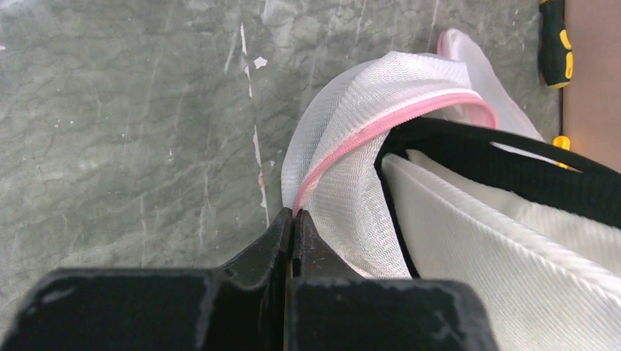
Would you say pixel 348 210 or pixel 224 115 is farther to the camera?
pixel 224 115

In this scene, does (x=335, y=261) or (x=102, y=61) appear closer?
(x=335, y=261)

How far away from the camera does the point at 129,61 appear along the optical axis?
15.1 centimetres

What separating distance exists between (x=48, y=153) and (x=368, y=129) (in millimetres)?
138

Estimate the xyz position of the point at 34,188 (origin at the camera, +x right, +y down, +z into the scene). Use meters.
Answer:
(-0.119, 0.005, 0.135)

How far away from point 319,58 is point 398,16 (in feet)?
0.284

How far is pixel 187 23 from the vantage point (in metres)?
0.164

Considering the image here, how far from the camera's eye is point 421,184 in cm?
13.3

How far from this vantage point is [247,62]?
0.600 feet

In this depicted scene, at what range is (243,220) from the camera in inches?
7.41

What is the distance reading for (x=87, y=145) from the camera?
144 millimetres

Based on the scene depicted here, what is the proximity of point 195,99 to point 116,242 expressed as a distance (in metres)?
0.082

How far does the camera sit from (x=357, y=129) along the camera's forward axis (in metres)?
0.123

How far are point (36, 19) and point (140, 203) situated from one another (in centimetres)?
8.9

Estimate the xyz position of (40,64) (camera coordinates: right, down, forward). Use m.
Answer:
(-0.115, -0.048, 0.134)

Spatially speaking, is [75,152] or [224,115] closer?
[75,152]

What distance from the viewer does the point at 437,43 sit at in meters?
0.273
